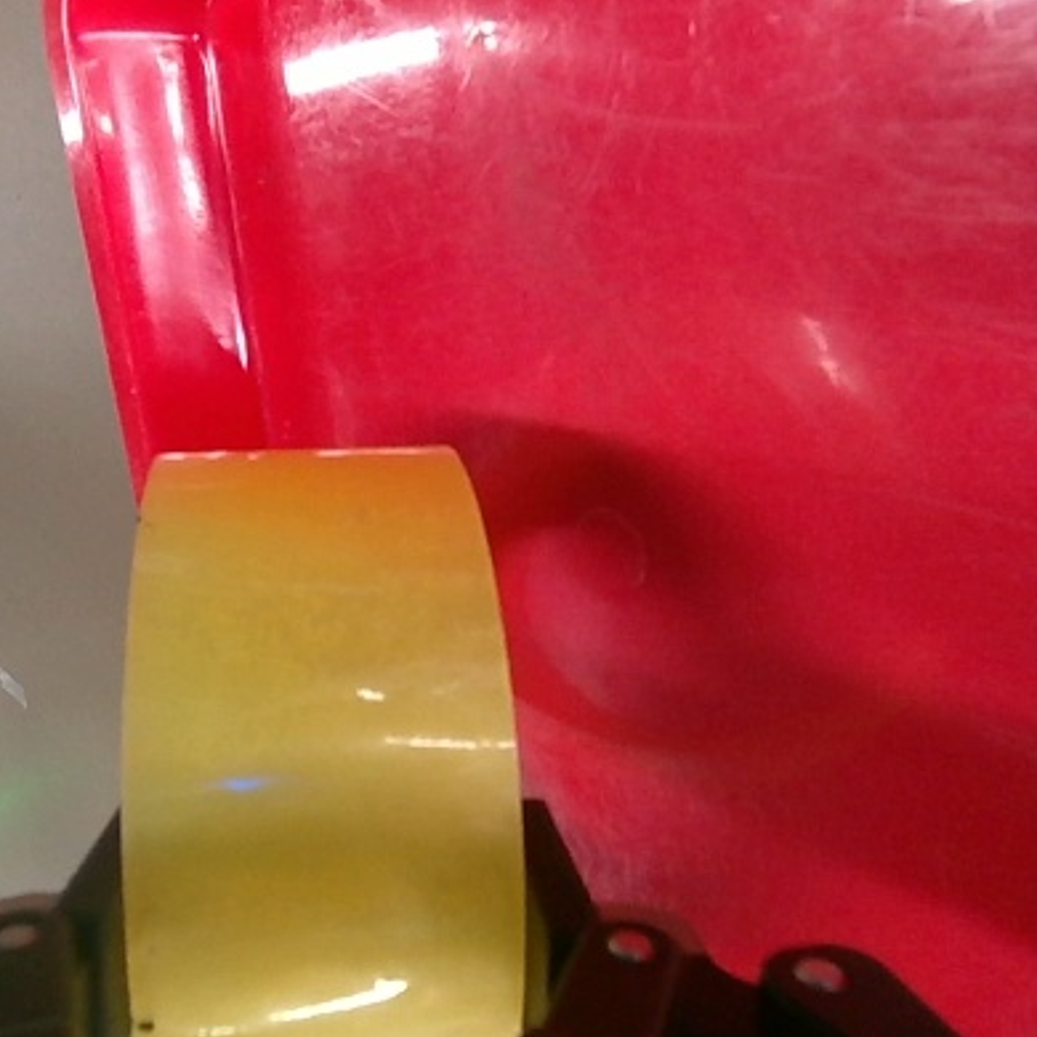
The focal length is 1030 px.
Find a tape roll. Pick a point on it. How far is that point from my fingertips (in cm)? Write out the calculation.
Where the fingertips would meet: pixel (345, 849), depth ≈ 16.4 cm
Tape roll: pixel (320, 761), depth ≈ 12.6 cm
Forward = object depth − fingertip depth = 12.6 − 16.4 = -3.8 cm
Right of the fingertips ≈ -0.1 cm
Down from the fingertips ≈ -2.5 cm
Total distance = √(forward² + right² + down²) = √((-3.8)² + (-0.1)² + (-2.5)²) = 4.5 cm
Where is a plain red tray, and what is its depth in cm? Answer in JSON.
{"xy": [799, 243], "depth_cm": 14.8}
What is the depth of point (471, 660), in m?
0.132
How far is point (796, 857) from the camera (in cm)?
18.2
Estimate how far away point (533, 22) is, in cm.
17.1
